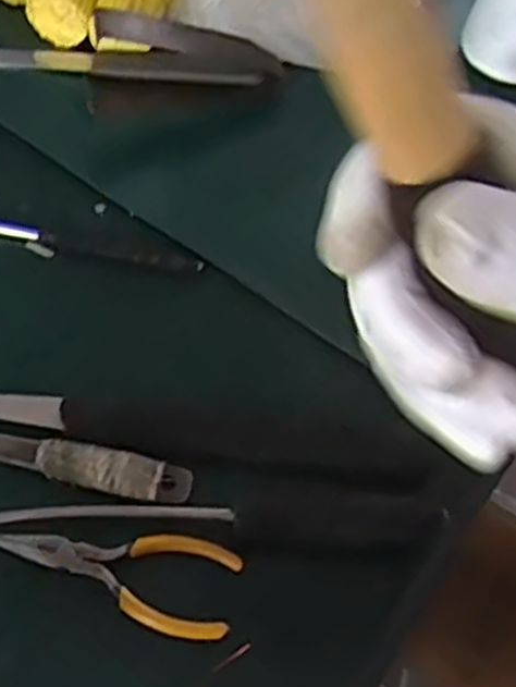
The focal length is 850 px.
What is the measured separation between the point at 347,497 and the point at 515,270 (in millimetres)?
259

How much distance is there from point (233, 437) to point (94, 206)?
181 mm

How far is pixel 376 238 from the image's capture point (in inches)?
8.07

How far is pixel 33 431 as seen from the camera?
438 mm

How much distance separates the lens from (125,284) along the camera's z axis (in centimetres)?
49.4

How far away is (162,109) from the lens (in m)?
0.591

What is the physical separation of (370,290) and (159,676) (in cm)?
24.1

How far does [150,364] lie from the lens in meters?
0.459

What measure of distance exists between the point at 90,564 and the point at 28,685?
2.38 inches

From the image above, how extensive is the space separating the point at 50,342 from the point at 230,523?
0.473ft

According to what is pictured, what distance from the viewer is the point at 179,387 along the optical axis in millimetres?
457

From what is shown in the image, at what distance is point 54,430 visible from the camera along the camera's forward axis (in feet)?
1.438

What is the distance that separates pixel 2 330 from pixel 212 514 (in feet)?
0.537

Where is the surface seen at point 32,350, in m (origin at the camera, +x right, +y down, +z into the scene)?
(-0.126, 0.004, 0.462)

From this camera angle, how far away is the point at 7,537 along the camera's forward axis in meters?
0.409

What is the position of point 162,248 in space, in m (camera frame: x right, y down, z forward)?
(-0.058, -0.057, 0.507)

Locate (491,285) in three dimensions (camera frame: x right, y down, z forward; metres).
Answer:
(0.051, -0.013, 0.196)

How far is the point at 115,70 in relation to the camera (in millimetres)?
582
